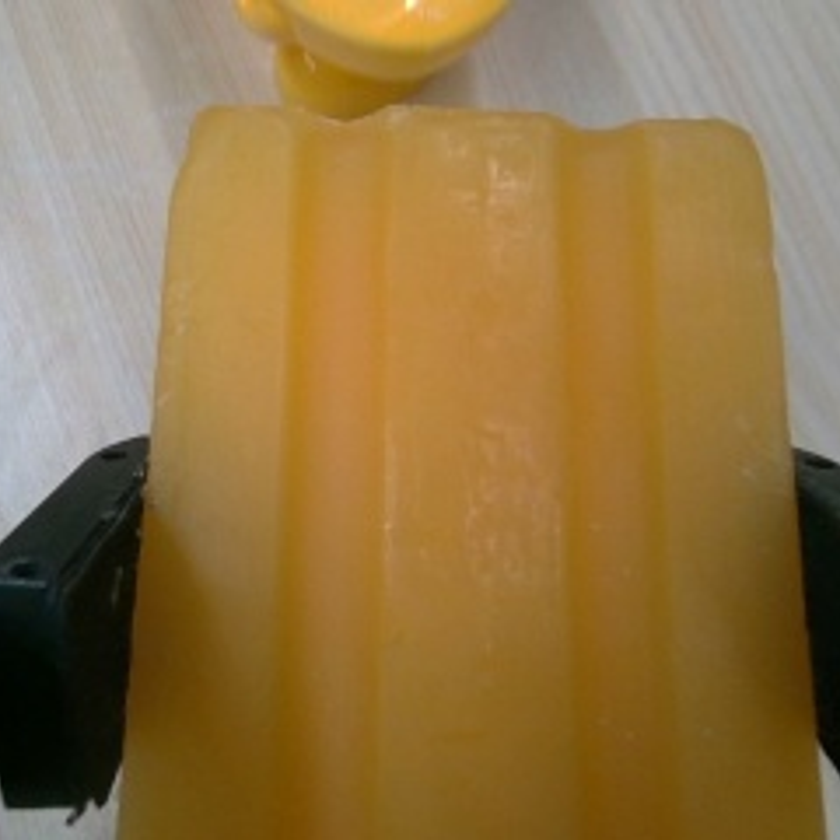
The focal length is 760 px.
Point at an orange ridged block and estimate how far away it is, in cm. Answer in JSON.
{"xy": [474, 628], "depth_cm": 7.4}
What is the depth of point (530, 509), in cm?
7.7
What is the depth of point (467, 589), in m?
0.075
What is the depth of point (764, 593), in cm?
7.6
